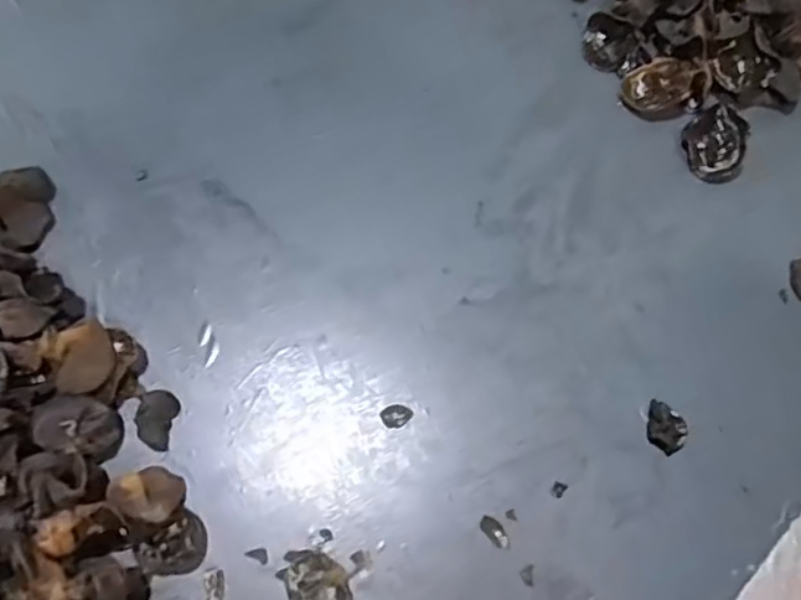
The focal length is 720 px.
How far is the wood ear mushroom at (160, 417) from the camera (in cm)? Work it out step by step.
Edges: (157, 389), (157, 451)
Actual size ≈ 3.4 cm
Apparent size = 451 − 389 = 62 px
Depth = focal length × actual size ÷ apparent size = 720 × 3.4 ÷ 62 = 39.5 cm
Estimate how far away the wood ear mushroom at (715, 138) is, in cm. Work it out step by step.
Edges: (715, 102), (715, 184)
Actual size ≈ 5.4 cm
Apparent size = 184 − 102 = 82 px
Depth = focal length × actual size ÷ apparent size = 720 × 5.4 ÷ 82 = 47.4 cm
